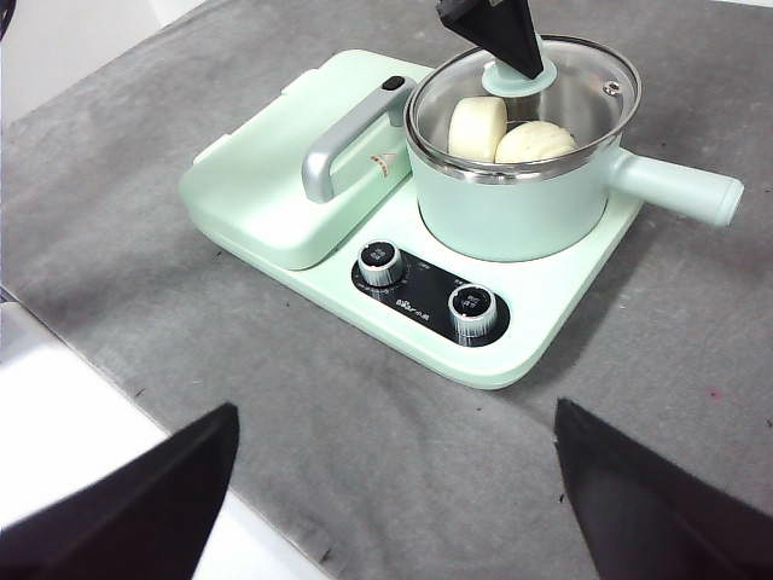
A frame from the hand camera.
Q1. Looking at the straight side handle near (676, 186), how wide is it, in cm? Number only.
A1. 2.8

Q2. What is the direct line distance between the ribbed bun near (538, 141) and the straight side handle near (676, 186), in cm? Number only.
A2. 9.6

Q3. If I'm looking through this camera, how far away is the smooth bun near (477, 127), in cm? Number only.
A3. 41.3

